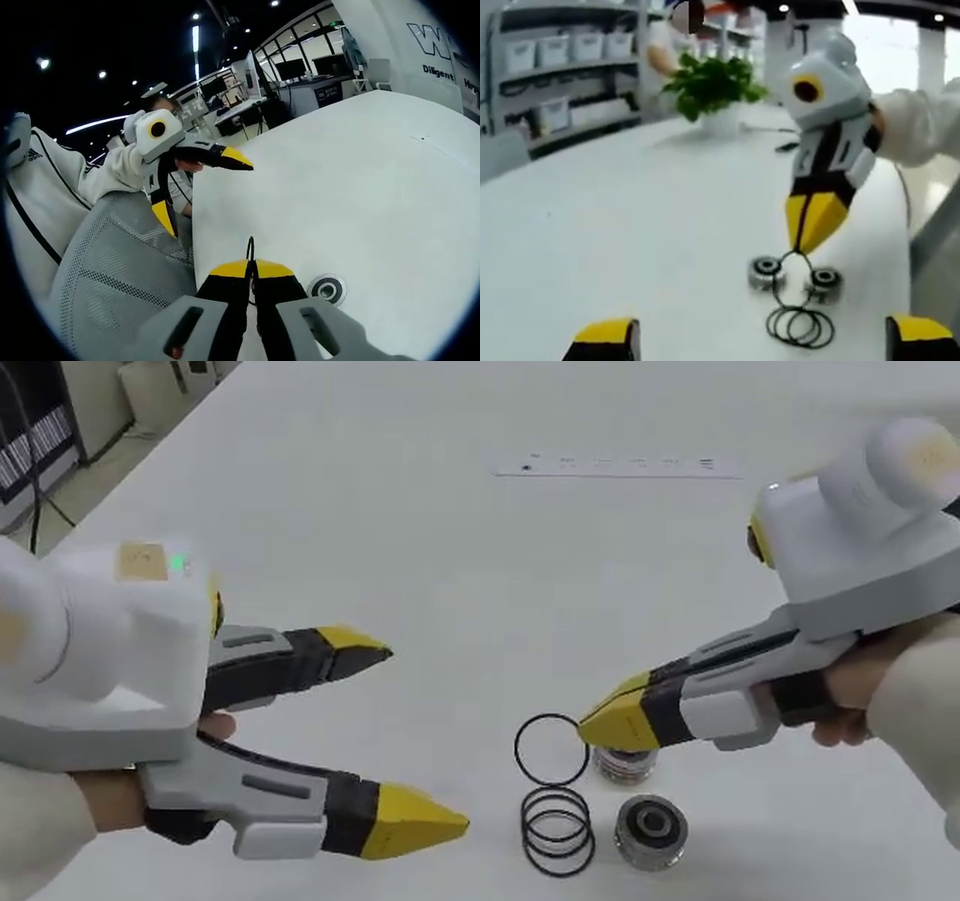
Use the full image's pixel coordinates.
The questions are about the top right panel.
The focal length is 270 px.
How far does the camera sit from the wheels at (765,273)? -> Approximately 25.6 centimeters.
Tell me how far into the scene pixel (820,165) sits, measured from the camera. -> Approximately 21.5 centimeters.
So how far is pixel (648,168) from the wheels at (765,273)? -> Approximately 47.7 centimeters.
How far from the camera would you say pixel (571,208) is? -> Approximately 46.3 centimeters.
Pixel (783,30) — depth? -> Approximately 465.6 centimeters.
